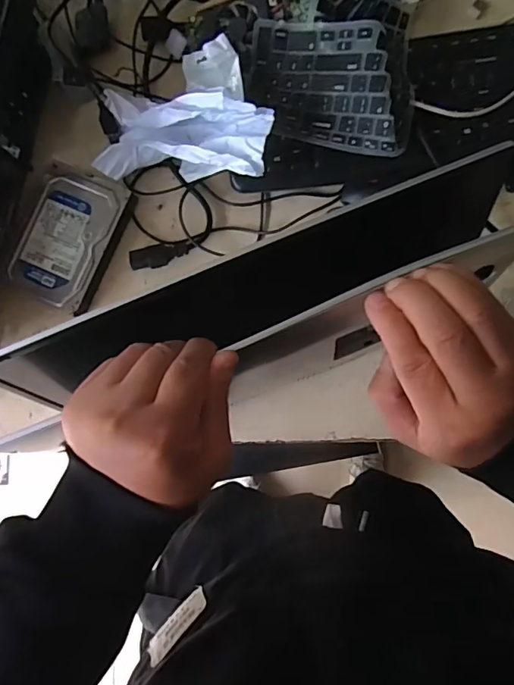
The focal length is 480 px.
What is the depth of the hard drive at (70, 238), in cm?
51.1
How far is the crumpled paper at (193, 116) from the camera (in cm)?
47.5
